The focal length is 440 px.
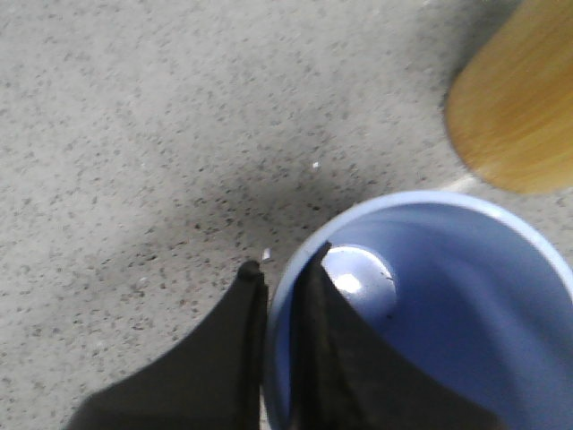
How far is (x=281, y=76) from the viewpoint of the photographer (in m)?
0.236

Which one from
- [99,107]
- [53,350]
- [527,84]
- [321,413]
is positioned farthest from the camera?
[99,107]

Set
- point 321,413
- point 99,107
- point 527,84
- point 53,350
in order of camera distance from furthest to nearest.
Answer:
point 99,107 > point 53,350 > point 527,84 > point 321,413

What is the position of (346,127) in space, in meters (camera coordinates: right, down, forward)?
(0.031, -0.036, 0.232)

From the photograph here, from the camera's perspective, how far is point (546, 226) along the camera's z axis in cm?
22.3

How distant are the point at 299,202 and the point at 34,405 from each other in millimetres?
158

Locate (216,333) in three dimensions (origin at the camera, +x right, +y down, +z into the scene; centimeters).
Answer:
(-1.3, 2.6, 8.2)

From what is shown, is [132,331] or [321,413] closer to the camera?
[321,413]

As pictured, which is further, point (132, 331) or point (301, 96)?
point (301, 96)

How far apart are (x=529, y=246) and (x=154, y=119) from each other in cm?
18.5

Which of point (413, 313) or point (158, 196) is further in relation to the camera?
point (158, 196)

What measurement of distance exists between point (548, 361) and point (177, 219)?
0.546 feet

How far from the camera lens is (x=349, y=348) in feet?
0.256

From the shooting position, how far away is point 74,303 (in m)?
0.215

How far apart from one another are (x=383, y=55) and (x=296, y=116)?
0.192 feet

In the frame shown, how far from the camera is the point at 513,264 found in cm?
12.3

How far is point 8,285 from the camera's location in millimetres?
216

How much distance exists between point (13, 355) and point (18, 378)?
0.011m

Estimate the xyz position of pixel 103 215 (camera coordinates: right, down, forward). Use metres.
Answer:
(-0.093, 0.010, 0.223)

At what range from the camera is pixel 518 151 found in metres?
0.186

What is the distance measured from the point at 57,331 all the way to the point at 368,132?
18.3cm

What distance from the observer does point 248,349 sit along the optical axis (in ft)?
0.262

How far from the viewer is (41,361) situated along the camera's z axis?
0.691 ft
